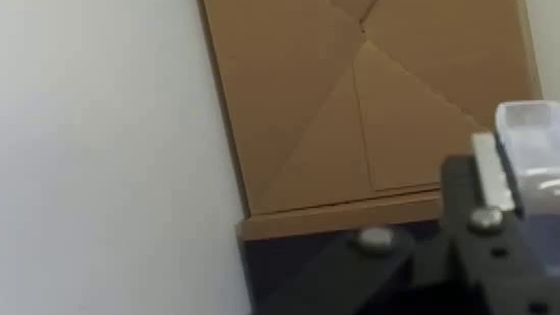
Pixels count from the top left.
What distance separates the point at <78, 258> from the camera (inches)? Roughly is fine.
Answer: About 42 inches
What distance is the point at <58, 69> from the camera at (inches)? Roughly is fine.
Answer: About 43 inches
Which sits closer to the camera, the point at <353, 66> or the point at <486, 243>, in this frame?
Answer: The point at <486, 243>
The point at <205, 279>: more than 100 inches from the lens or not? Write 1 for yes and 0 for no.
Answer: 0
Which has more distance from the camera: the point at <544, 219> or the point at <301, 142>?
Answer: The point at <301, 142>
